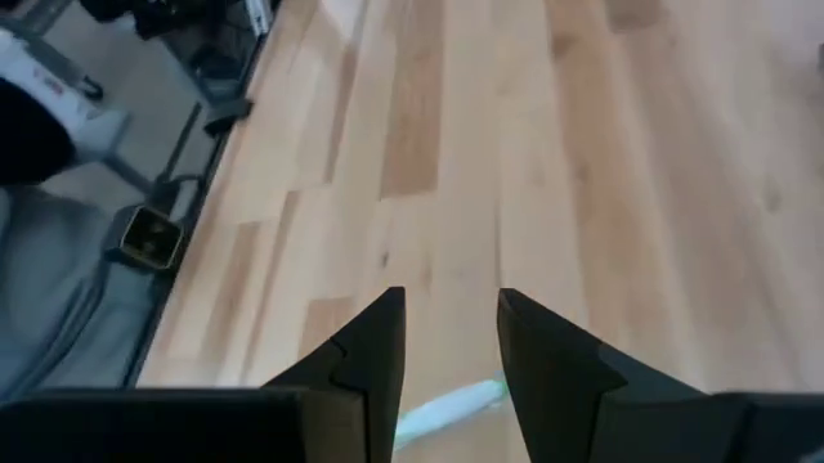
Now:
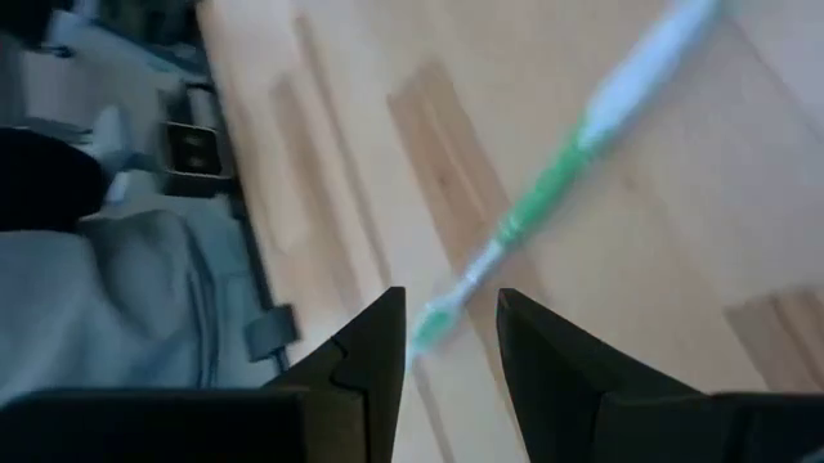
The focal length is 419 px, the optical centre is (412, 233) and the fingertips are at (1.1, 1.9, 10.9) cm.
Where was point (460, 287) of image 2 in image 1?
out of view
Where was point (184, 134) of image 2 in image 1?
[154, 221]
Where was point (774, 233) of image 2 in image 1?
out of view
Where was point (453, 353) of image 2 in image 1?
out of view
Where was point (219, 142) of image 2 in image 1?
[179, 237]
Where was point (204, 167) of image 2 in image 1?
[152, 252]
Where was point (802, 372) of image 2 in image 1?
out of view
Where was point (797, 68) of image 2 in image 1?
out of view
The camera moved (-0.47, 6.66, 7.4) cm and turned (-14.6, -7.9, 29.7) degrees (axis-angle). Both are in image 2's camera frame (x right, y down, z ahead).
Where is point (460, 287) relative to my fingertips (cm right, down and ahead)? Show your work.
Same point in image 1: out of view, so can't triangulate
Estimated depth ≈ 19.0 cm
Right of the camera = (x − centre x) × depth / focal length = (460 − 412) × 19.0 / 419 = 2.2 cm
Down from the camera = (y − centre y) × depth / focal length = (287 − 233) × 19.0 / 419 = 2.4 cm
From the fingertips = (right, down, depth) − fingertips = (2.2, 2.4, 19.0) − (1.1, 1.9, 10.9) = (1.1, 0.5, 8.1) cm
Between the fingers? no
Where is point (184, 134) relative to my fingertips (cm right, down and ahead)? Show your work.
Same point in image 1: (154, 221)
Lens distortion: small
With the camera's turn undone = (154, 221) rotated by (14.6, 7.9, -29.7) degrees = (225, 230)
Disparity in y = 230 − 134 = 96 px
Pixels from centre = 230 − 233 = -3 px
Depth = (focal length × move down − pixels from centre × move ahead) / disparity = (419 × 6.66 − (-3) × 7.4) / 96 = (2790.54 − (-22.2)) / 96 = 2812.74 / 96 = 29.3 cm
Right of the camera = (x − centre x) × depth / focal length = (184 − 412) × 29.3 / 419 = -15.9 cm
Down from the camera = (y − centre y) × depth / focal length = (134 − 233) × 29.3 / 419 = -6.9 cm
From the fingertips = (right, down, depth) − fingertips = (-15.9, -6.9, 29.3) − (1.1, 1.9, 10.9) = (-17.0, -8.8, 18.4) cm
Between the fingers? no
